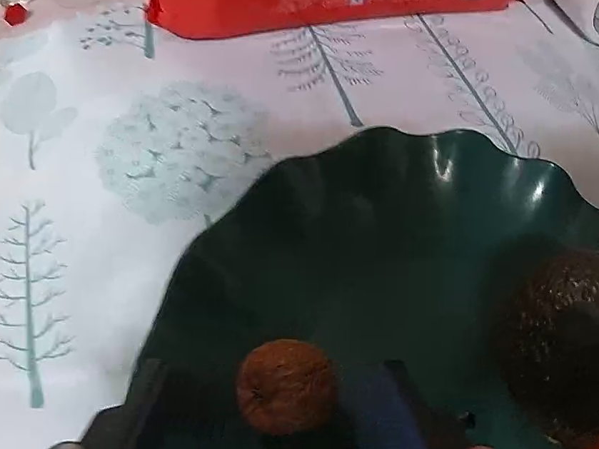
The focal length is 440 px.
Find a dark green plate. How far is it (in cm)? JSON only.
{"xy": [388, 244], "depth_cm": 17.3}
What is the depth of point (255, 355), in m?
0.133
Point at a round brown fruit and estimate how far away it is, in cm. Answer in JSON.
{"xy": [285, 382], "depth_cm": 12.7}
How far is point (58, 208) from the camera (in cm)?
18.6
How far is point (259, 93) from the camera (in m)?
0.219
